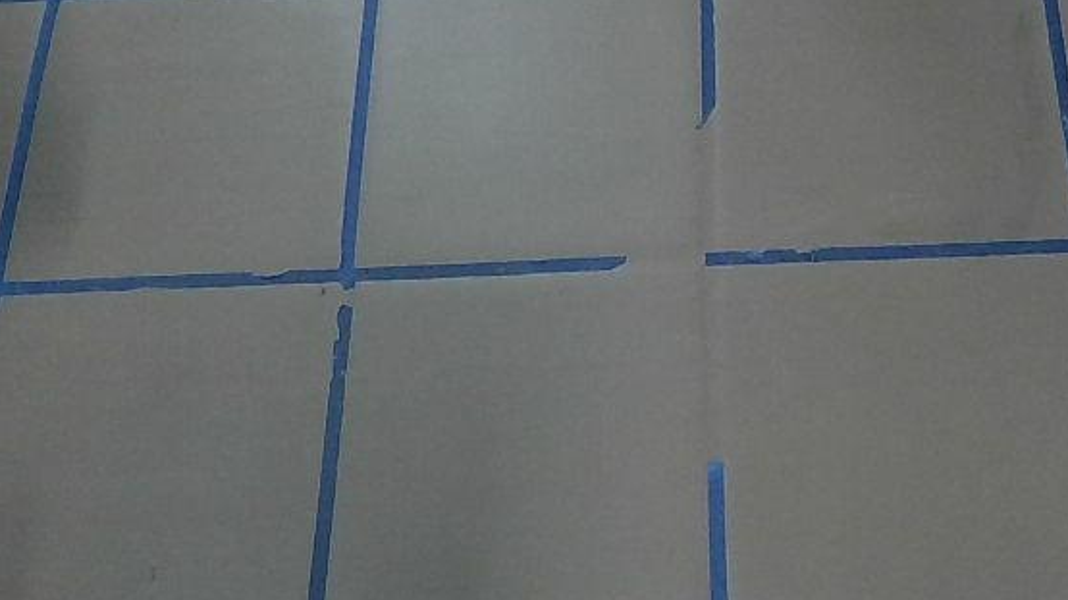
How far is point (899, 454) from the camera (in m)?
0.826
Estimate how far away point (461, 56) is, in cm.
95.8
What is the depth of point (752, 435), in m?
0.832
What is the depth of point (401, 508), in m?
0.827
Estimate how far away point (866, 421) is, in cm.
83.3
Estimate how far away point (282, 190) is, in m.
0.922
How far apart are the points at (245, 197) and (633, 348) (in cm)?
29.2
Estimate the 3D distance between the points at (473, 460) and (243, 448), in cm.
14.7
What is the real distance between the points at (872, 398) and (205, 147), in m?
0.492
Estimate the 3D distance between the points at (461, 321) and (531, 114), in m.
0.161
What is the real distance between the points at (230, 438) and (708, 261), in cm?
32.5
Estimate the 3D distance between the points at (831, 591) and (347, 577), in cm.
28.9
